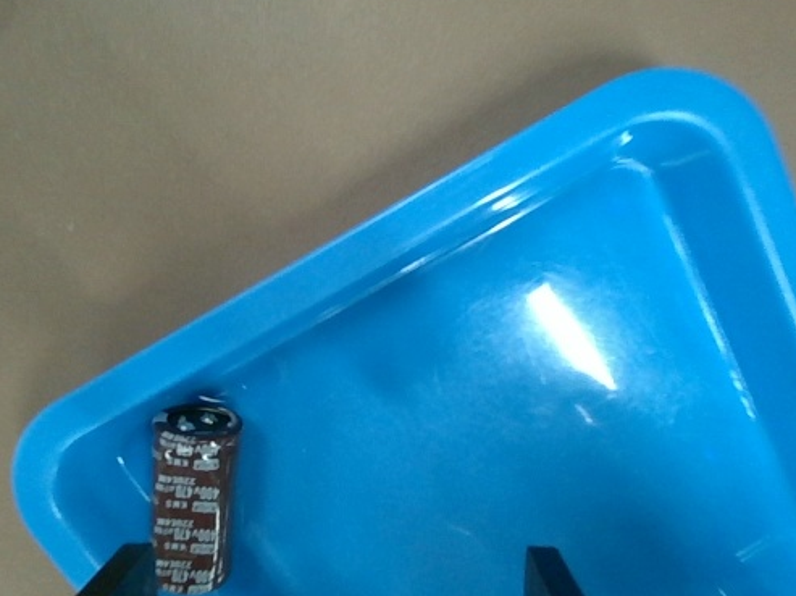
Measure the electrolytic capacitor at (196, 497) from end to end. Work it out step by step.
Physical size: about 6.7 cm
Edge pixels: (194, 595), (198, 401)
Size in the image = sqrt((198 - 194)^2 + (595 - 401)^2) = 194 px
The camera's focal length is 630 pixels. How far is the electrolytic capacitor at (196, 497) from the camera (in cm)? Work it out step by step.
Distance = focal length * physical size / size in the image = 630 * 6.7 / 194 = 21.8 cm
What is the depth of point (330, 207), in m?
0.209
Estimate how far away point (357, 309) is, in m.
0.216
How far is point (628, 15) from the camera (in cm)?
19.4
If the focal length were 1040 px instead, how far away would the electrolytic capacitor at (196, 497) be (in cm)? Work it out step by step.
Distance = focal length * physical size / size in the image = 1040 * 6.7 / 194 = 35.9 cm
